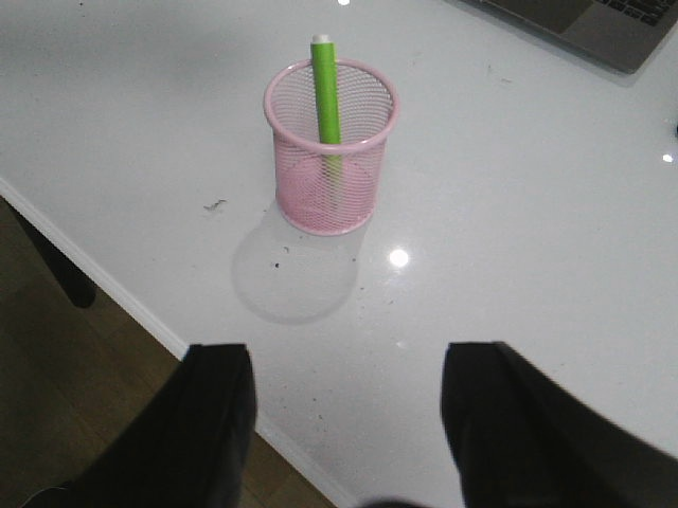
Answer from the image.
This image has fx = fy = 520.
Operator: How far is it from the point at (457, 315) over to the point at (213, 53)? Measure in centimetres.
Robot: 34.8
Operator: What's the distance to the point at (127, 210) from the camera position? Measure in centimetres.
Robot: 41.1
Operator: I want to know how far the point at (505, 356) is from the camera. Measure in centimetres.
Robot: 10.6
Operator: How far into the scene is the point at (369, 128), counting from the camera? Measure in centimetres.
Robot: 37.6
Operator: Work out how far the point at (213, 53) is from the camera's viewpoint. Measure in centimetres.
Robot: 51.8
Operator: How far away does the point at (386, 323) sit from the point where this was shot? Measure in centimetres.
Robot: 36.9
